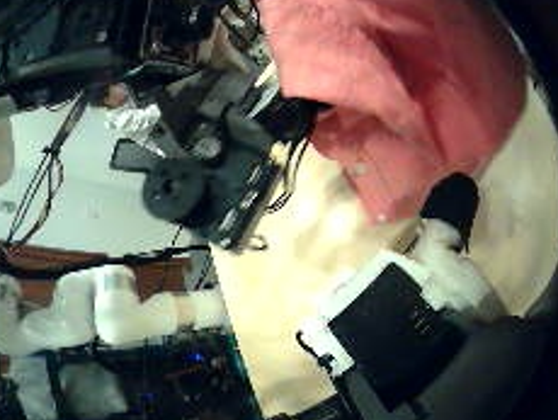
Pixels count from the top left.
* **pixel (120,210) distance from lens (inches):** 53.8
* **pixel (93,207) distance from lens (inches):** 44.6
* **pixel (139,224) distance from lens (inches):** 57.7
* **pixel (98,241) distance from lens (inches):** 40.7
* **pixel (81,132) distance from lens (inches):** 38.0
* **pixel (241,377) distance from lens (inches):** 14.0
